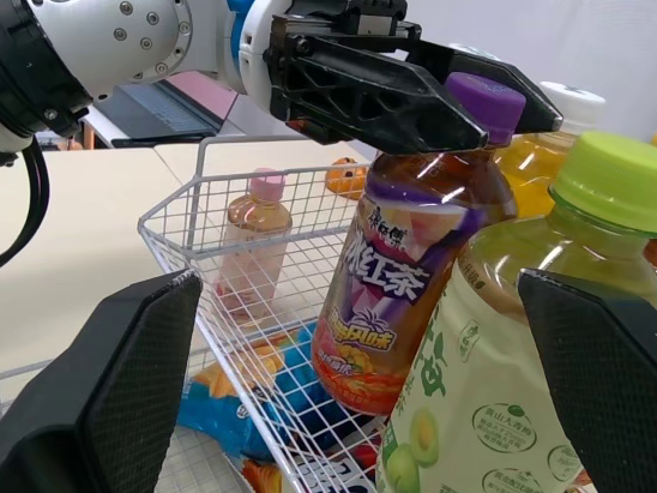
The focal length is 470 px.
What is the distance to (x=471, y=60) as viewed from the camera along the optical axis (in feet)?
0.655

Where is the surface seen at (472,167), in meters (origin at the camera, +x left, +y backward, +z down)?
(-0.055, -0.178, -0.030)

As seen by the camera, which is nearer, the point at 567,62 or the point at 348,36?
the point at 348,36

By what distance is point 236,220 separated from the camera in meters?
0.406

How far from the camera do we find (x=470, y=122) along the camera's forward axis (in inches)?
5.36

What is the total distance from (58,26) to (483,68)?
0.196 meters

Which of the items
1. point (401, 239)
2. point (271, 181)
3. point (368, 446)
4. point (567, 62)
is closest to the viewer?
point (401, 239)

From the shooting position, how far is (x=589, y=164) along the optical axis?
12.1cm

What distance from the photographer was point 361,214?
0.674ft

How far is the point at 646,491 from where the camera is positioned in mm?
64

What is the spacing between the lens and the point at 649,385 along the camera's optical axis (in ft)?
0.214

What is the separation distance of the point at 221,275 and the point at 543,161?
29.5 cm

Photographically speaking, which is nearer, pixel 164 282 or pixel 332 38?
pixel 164 282

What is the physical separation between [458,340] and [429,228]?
0.048 metres

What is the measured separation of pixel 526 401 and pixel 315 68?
12.9 centimetres

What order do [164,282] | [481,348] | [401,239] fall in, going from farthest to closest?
[401,239]
[481,348]
[164,282]

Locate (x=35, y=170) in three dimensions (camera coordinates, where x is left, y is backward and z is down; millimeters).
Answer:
(178, -280, -46)

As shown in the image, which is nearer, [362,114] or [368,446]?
[362,114]

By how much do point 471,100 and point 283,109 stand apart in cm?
7.5

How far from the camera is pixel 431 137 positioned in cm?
14.7

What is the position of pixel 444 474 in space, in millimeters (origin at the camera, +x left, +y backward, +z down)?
(-41, -167, 82)

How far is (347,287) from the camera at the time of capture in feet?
0.714

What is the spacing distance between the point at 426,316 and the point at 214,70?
173 millimetres
